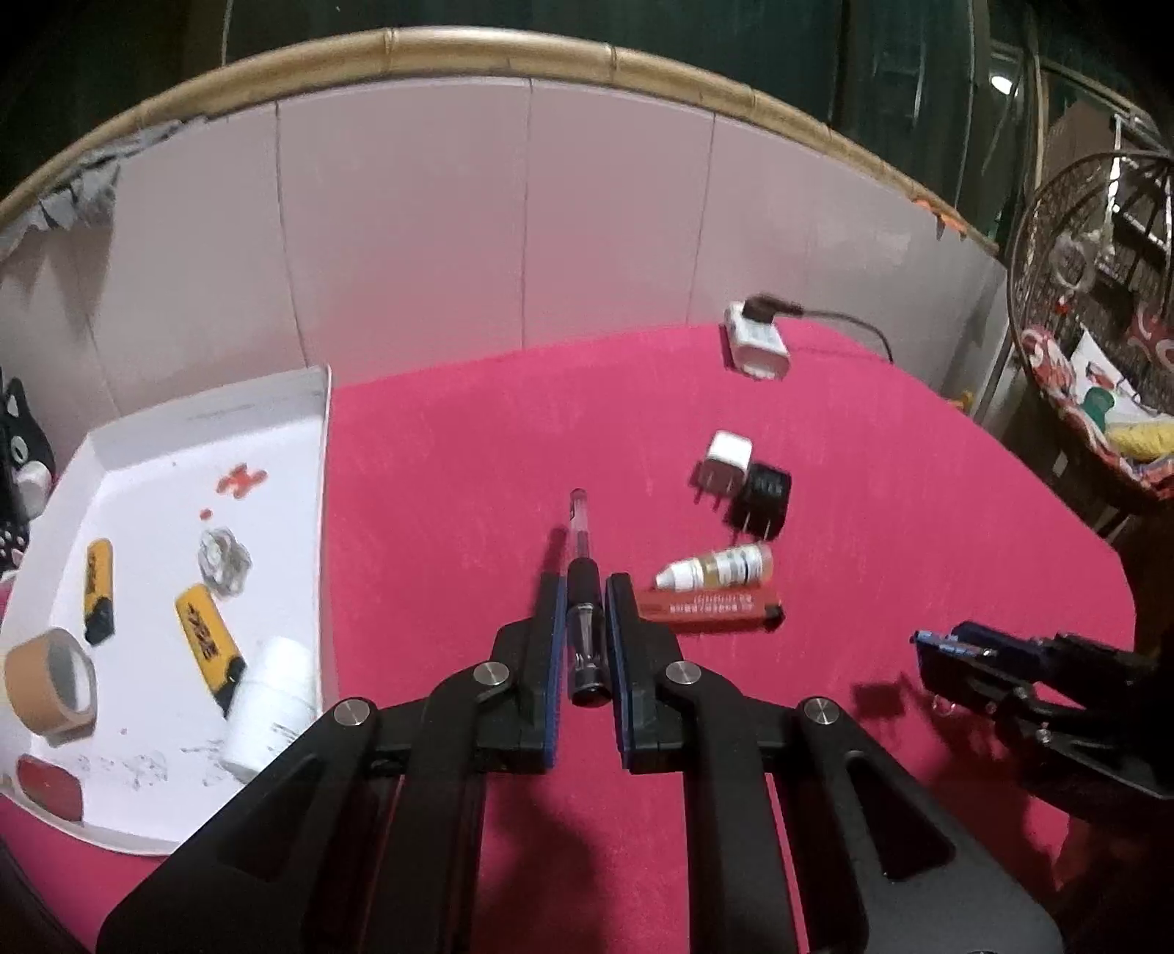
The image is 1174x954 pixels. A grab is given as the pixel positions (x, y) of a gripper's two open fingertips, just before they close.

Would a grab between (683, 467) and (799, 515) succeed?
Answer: Yes

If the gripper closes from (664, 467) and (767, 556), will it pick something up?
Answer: No

